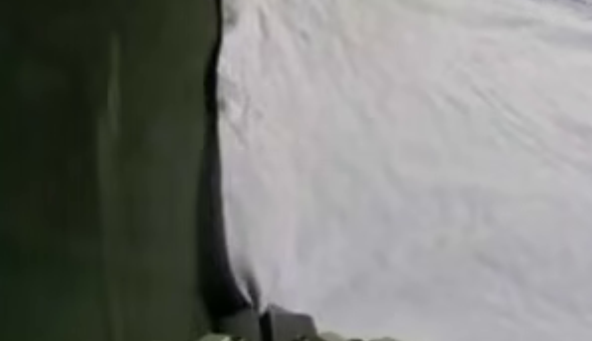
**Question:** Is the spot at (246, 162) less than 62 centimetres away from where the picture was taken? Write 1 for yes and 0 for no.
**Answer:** 1

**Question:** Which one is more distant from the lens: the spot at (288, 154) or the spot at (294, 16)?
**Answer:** the spot at (294, 16)

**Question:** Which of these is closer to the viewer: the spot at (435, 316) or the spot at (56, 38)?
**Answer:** the spot at (435, 316)

